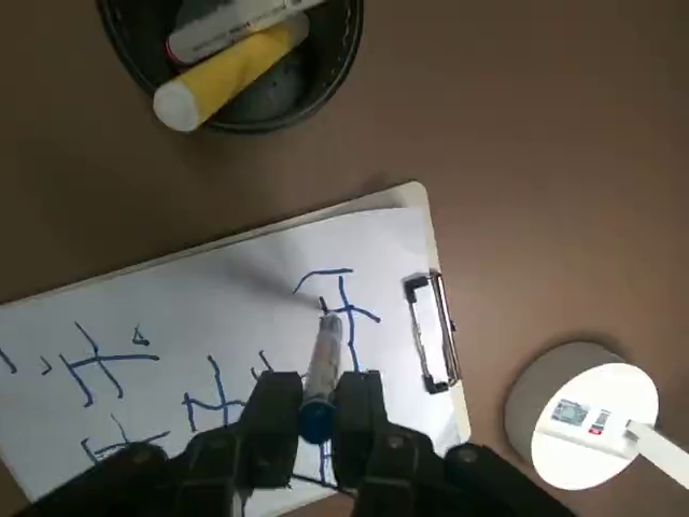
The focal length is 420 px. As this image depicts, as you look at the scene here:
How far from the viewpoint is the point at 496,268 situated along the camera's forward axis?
0.31 meters

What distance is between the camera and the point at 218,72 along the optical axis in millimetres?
146

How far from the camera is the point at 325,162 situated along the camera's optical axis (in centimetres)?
25.8

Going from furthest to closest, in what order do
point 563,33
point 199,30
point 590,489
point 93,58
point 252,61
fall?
point 590,489
point 563,33
point 93,58
point 199,30
point 252,61

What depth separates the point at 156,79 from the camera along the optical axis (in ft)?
0.53

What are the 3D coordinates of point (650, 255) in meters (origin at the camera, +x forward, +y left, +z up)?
(0.337, -0.247, 0.006)

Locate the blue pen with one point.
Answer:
[323, 350]

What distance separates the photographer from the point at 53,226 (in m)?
0.23

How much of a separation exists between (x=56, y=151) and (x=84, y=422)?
0.17 metres

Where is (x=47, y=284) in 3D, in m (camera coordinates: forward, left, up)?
(0.242, 0.176, -0.013)

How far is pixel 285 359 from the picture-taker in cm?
28.6

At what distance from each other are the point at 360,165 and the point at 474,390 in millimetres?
202

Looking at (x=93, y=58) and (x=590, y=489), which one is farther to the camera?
(x=590, y=489)

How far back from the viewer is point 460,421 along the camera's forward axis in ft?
1.11

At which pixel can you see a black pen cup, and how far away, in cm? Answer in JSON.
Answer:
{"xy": [282, 95], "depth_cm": 23.9}

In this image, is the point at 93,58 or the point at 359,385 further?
the point at 93,58

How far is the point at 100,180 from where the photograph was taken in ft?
0.77

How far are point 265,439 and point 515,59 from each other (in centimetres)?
27.2

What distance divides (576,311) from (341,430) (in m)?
0.29
